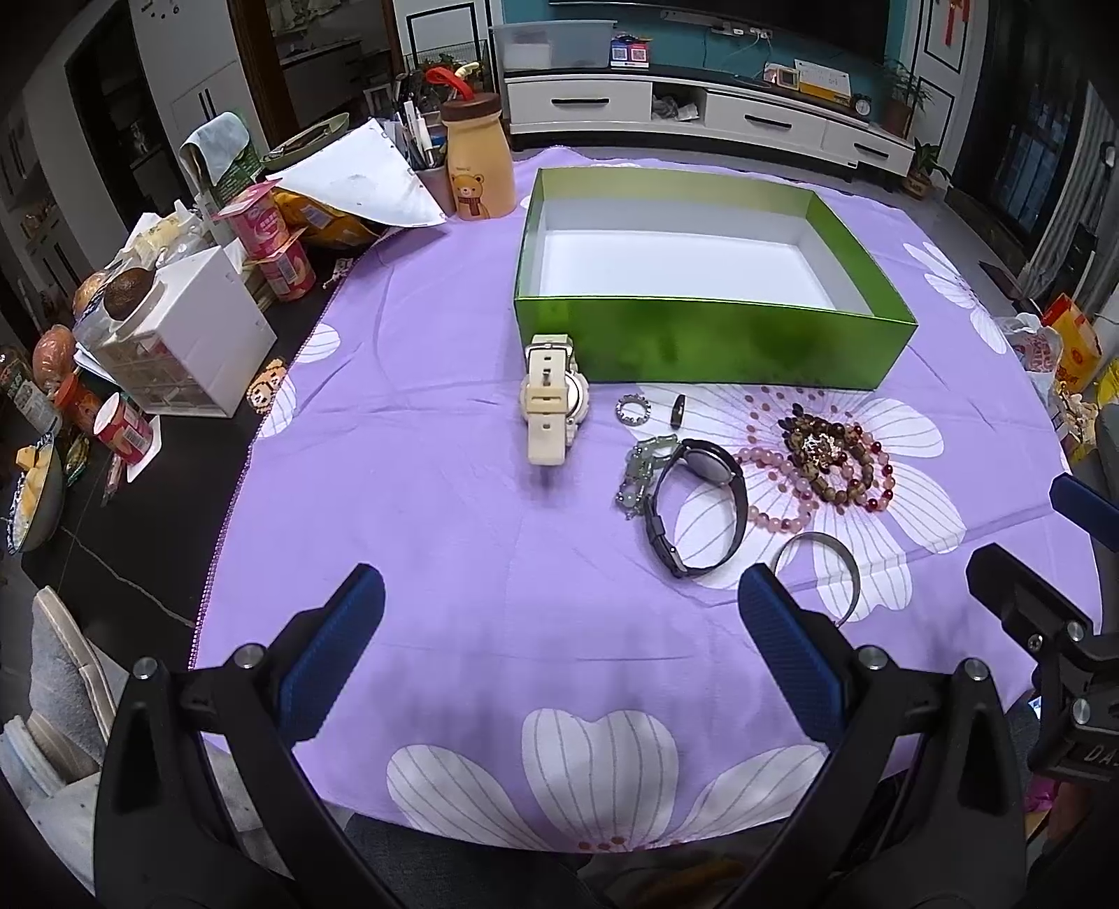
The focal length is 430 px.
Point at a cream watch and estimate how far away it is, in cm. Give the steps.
Location: (553, 389)
Opposite edges: (554, 334), (554, 465)
Span in pixels = 465 - 334 = 131 px
Actual span ≈ 7.0 cm
Depth = focal length * actual span / span in pixels = 430 * 7.0 / 131 = 23.0 cm
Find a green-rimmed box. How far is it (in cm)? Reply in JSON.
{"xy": [673, 275], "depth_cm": 34.7}
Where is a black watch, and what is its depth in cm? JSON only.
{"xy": [701, 456], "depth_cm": 23.1}
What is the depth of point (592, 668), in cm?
19.2
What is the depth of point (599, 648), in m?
0.198
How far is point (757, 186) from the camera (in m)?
0.326
